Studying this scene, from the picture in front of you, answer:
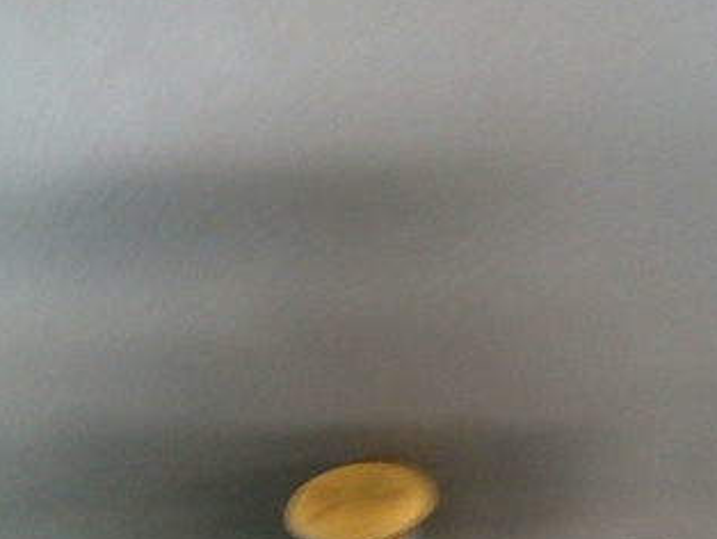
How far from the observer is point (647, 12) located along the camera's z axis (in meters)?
0.230

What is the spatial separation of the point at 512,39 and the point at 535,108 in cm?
2.0

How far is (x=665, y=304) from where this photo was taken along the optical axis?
0.244m

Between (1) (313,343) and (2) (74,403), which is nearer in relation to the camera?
(1) (313,343)

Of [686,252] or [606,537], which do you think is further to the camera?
[606,537]

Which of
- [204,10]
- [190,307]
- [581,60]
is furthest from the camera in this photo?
[190,307]

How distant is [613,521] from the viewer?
10.23 inches

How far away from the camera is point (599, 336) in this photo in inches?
9.84

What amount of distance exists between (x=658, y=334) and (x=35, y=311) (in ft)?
0.637

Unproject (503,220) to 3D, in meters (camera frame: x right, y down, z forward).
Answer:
(0.042, -0.014, 0.250)

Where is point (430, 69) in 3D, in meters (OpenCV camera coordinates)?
(0.020, -0.056, 0.246)

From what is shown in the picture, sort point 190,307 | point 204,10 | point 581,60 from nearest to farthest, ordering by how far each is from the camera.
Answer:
point 581,60 → point 204,10 → point 190,307

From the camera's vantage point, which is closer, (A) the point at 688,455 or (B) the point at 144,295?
(A) the point at 688,455

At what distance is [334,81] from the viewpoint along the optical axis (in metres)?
0.253

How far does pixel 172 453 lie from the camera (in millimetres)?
290

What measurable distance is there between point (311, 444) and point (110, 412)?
68 millimetres

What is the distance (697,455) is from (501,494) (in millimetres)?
59

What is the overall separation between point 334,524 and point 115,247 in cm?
10.8

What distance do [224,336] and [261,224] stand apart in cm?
3.8

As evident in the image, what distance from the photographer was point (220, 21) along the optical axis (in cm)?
25.8

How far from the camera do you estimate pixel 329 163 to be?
259 mm

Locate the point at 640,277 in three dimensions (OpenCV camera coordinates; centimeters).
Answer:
(8.0, 0.2, 24.4)

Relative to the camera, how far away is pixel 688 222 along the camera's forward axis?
23.8cm
